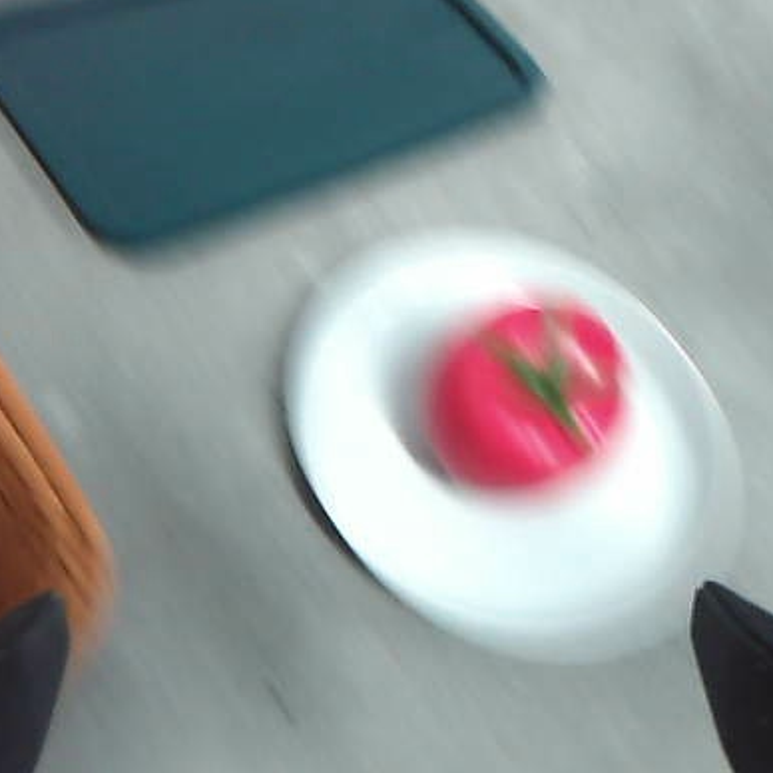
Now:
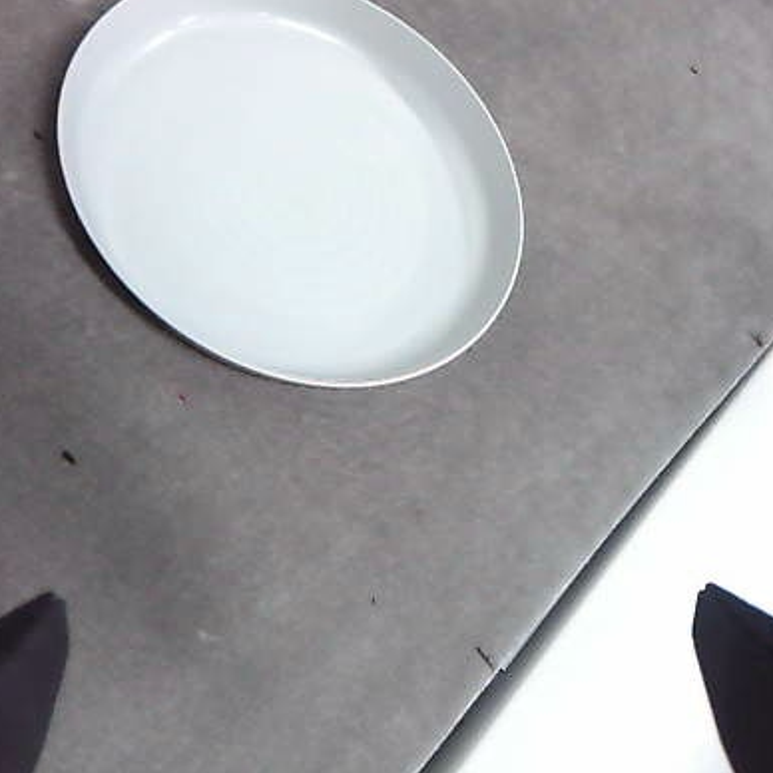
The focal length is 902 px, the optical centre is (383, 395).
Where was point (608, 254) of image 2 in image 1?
out of view
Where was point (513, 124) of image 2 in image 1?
[714, 371]
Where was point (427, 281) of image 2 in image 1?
[632, 536]
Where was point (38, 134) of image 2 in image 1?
[274, 397]
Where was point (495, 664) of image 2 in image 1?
out of view
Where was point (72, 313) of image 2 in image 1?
[296, 569]
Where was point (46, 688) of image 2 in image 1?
on the gripper
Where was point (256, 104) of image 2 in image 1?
hidden
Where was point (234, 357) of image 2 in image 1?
[444, 618]
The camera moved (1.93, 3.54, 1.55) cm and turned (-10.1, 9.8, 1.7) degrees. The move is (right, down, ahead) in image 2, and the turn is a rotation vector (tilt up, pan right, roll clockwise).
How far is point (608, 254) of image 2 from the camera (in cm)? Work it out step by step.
Match in image 1: out of view, so can't triangulate
Depth ≈ 42.3 cm
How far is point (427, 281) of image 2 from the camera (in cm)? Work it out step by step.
Match in image 1: (632, 536)
Lens distortion: small
Without the rotation = (632, 536) rotated by (10.1, -9.8, -1.7) degrees = (471, 369)
Parallax in y = 369 - 281 = 88 px
Pixels from centre = 369 - 395 = -26 px
Depth = (focal length · move down - pixels from centre · move ahead) / parallax = (902 · 3.54 - (-26) · 1.55) / 88 = (3193.08 - (-40.3)) / 88 = 3233.38 / 88 = 36.7 cm
